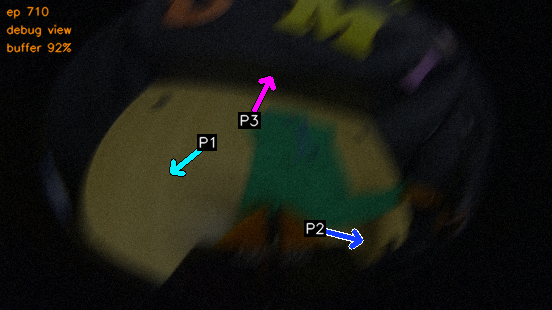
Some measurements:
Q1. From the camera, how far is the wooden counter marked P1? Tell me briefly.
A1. Estimated at 0.217 m.

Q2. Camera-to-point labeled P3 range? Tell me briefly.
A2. The depth is 0.321 m.

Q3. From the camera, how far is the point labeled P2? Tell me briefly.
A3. Depth: 0.240 m.

